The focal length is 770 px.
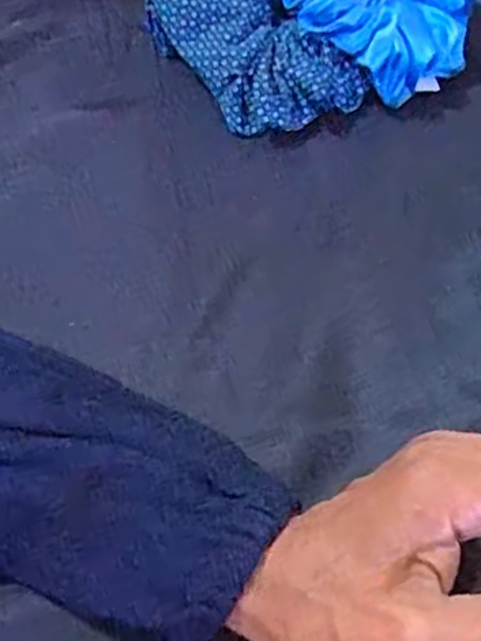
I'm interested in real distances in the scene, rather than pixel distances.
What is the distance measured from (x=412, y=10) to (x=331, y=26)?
0.181 feet

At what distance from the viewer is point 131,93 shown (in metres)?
0.448

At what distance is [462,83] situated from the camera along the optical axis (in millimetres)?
458

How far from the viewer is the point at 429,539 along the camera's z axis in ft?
0.765

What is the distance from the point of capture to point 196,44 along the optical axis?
0.434 metres

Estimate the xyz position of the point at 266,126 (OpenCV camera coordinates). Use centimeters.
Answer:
(1.4, -11.0, 42.9)

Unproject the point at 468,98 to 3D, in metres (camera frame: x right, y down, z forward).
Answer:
(0.135, -0.132, 0.455)

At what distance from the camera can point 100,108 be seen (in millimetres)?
445

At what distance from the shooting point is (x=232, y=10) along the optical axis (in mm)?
431

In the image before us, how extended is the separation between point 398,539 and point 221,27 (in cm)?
30.9

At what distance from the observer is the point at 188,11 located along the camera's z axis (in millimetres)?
432

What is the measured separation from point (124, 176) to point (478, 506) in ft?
0.904

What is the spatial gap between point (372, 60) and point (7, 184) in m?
0.216

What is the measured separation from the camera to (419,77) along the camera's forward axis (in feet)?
1.437

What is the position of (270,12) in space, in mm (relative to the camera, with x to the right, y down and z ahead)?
(17, -175, 429)

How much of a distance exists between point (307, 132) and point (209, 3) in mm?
94

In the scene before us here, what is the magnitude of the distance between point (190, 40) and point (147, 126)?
5.5cm

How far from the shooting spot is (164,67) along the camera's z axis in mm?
458
